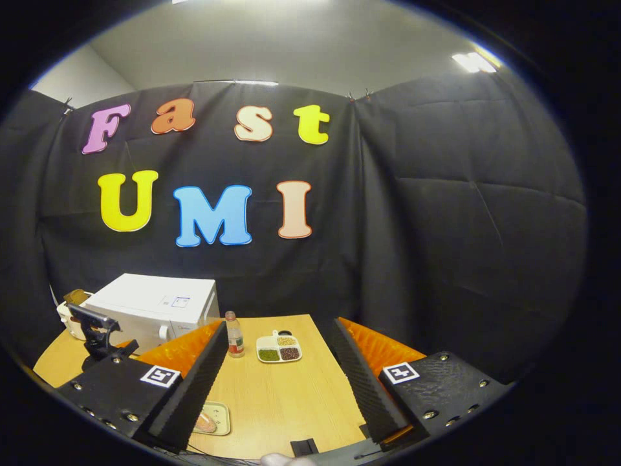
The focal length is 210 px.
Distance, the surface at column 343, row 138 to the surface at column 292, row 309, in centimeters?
104.3 cm.
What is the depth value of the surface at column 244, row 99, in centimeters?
78.0 cm.
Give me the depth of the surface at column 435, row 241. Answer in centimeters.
63.3 cm.
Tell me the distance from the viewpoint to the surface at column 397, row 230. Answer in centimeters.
78.9 cm.
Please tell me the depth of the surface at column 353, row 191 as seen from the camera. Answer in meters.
0.987 m.
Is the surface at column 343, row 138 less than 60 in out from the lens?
Yes.
